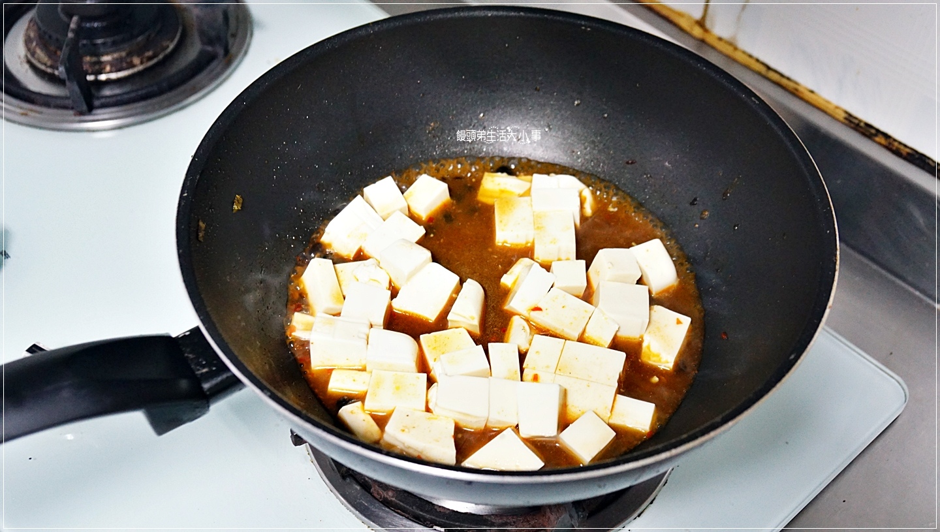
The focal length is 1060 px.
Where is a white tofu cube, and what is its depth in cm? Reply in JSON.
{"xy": [505, 455], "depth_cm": 47.5}
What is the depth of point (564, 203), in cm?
58.0
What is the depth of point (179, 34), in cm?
65.0
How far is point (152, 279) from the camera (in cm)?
54.9
